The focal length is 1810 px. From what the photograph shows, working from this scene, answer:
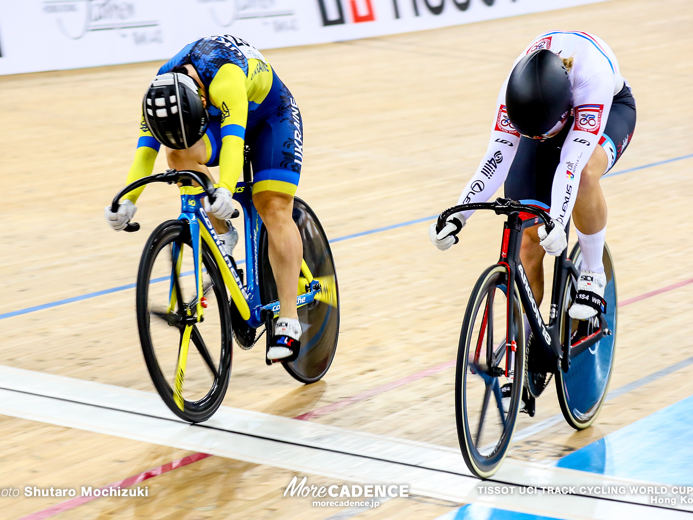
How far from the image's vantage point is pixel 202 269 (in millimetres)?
5964

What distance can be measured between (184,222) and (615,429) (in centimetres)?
161

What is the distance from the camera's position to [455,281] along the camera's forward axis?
9415mm

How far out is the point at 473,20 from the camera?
95.8 ft

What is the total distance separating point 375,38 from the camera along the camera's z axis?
1047 inches

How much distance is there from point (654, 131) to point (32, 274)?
8.43m

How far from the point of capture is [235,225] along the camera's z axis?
37.0 feet

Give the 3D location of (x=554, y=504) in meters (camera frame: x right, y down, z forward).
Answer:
(0.58, 0.68, 5.04)

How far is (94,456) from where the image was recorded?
5717mm

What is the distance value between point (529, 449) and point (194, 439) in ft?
3.58

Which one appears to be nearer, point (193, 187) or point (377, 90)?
point (193, 187)

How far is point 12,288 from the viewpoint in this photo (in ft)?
30.8

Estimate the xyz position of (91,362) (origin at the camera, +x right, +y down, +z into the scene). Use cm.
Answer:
(-104, 42, 740)

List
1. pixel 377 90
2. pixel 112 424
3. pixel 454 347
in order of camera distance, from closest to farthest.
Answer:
1. pixel 112 424
2. pixel 454 347
3. pixel 377 90

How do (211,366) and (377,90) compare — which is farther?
(377,90)

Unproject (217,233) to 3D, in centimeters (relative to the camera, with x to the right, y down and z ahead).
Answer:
(-47, -10, 662)

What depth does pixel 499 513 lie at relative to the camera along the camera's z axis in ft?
16.2

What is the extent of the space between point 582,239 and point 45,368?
2.44 metres

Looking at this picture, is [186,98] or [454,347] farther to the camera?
[454,347]

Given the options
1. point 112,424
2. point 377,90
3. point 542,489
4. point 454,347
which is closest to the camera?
point 542,489

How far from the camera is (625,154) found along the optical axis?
15551 millimetres

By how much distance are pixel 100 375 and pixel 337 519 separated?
235cm

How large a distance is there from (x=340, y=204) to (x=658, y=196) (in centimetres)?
221
